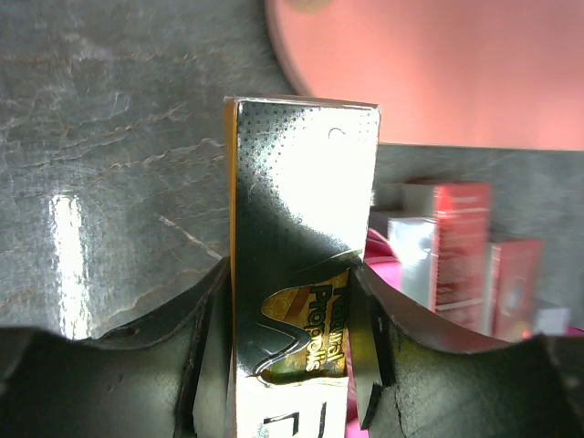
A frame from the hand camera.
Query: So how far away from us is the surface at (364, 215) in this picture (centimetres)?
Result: Approx. 12.2 cm
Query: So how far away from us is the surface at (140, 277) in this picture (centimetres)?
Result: Approx. 22.1 cm
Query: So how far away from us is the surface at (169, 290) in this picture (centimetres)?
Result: Approx. 22.9 cm
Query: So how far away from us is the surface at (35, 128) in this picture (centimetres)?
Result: Approx. 19.0 cm
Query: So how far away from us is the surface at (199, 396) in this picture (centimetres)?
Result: Approx. 8.4 cm
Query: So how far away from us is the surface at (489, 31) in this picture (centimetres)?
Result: Approx. 26.7 cm
